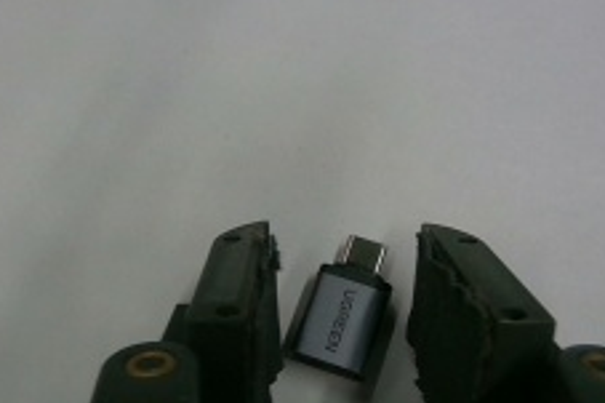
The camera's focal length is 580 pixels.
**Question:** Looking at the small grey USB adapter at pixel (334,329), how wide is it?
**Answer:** approx. 0.015 m

